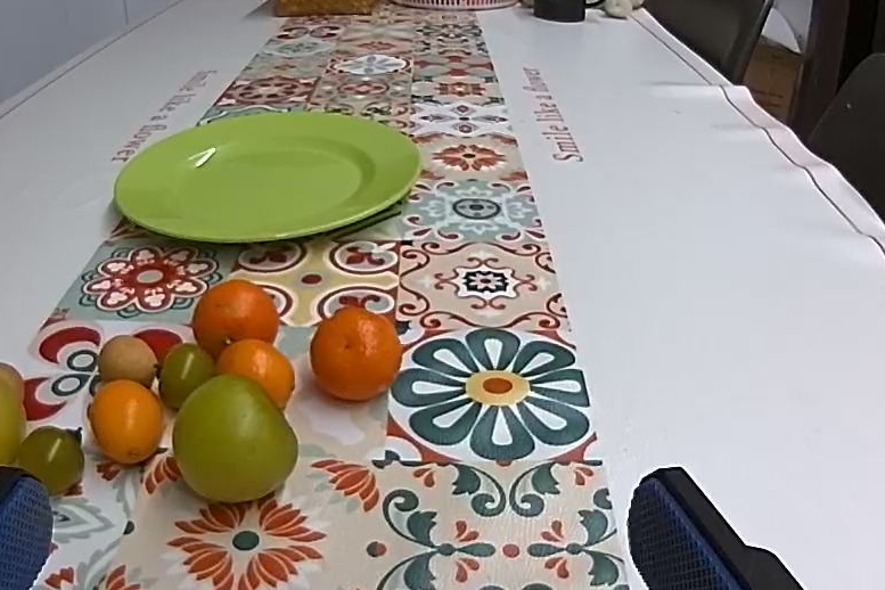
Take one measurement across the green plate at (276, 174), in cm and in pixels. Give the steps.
Physical span: about 21.8 cm
Opposite edges: (113, 194), (418, 159)
Apparent span = sqrt((418 - 113)^2 + (194 - 159)^2) = 307 px
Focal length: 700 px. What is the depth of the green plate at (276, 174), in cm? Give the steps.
Depth = focal length * physical span / apparent span = 700 * 21.8 / 307 = 49.7 cm
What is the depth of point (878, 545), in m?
0.210
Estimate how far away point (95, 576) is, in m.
0.234
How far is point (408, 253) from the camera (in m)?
0.426
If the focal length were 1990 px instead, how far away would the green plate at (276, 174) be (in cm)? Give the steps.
Depth = focal length * physical span / apparent span = 1990 * 21.8 / 307 = 141.3 cm
